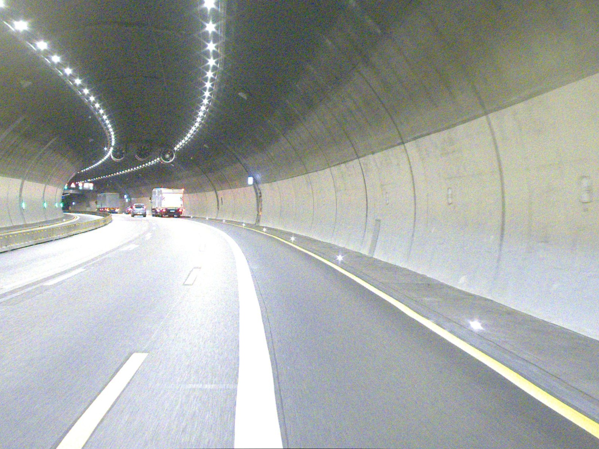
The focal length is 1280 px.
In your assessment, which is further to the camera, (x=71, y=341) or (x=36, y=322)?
(x=36, y=322)

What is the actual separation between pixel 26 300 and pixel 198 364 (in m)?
8.40

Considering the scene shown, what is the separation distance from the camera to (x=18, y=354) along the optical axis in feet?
42.5

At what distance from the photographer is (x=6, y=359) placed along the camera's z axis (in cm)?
1275

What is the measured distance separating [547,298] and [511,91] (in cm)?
328

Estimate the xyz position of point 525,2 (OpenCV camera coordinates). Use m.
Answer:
(2.79, -2.72, 15.89)

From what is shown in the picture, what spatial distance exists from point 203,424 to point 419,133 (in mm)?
20859

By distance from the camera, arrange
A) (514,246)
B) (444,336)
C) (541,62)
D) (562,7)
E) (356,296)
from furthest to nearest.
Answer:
(356,296)
(514,246)
(541,62)
(444,336)
(562,7)

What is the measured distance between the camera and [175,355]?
13162 millimetres

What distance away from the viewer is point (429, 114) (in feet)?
88.5

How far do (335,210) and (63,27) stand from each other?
612 inches

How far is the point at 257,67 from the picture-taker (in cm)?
4860

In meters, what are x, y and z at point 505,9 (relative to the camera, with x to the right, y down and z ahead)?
(2.70, -2.81, 16.86)

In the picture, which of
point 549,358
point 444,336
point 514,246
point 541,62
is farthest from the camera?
point 514,246

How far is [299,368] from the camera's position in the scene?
12298 mm

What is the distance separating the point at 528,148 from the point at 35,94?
43.8 meters

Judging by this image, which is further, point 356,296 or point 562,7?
point 356,296

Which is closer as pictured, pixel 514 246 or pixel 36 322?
pixel 36 322

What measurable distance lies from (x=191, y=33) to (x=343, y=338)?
34.2 m

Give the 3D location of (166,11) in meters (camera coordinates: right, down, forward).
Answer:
(-4.42, -7.04, 42.49)

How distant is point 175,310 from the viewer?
747 inches

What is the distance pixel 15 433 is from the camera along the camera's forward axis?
8519 millimetres

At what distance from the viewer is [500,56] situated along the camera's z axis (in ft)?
61.4
